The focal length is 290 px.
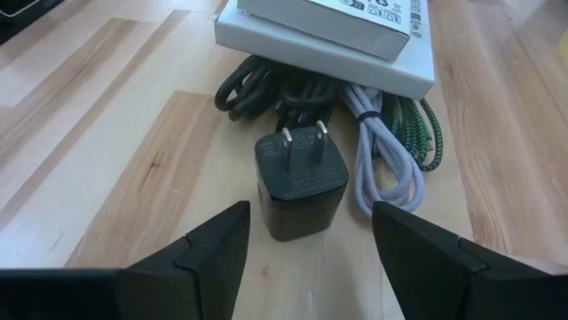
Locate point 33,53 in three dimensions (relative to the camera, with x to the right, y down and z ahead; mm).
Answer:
(-180, -77, 204)

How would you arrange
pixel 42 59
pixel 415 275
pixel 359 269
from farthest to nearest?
pixel 42 59, pixel 359 269, pixel 415 275

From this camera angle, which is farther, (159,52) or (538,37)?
(538,37)

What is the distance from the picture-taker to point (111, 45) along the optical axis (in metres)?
0.214

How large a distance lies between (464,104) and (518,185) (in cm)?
6.3

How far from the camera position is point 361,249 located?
13.0cm

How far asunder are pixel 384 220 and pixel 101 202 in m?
0.128

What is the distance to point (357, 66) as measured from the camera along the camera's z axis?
0.483 feet

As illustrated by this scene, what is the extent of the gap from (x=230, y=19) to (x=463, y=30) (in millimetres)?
217

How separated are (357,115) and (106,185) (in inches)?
5.34

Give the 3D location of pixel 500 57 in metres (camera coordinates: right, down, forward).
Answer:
(0.172, -0.083, 0.228)

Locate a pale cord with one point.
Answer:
(382, 156)

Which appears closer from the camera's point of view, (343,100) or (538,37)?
(343,100)

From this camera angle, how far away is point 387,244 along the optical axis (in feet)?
0.307

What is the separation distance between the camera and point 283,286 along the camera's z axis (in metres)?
0.119

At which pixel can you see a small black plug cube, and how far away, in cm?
[300, 181], 10.5 cm

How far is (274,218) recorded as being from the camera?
113 millimetres

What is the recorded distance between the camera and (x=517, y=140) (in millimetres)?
174

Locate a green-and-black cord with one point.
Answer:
(417,120)

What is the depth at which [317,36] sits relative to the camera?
0.146 m
